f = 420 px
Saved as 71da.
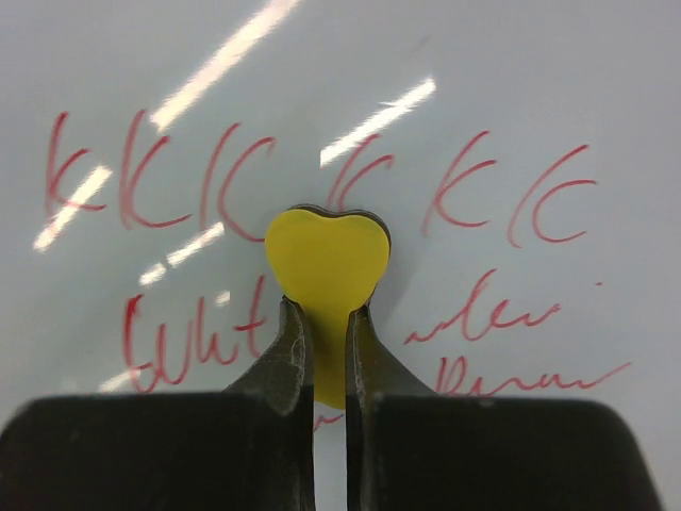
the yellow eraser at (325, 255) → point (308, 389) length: 5.6 centimeters
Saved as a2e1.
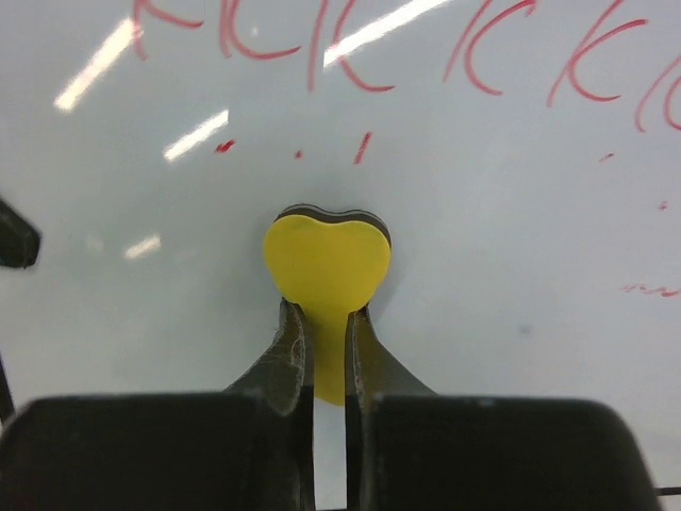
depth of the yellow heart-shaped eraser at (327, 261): 12.7 centimeters
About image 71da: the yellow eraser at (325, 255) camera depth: 12.8 centimeters
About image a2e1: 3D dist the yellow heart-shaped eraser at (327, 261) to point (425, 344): 8.1 centimeters
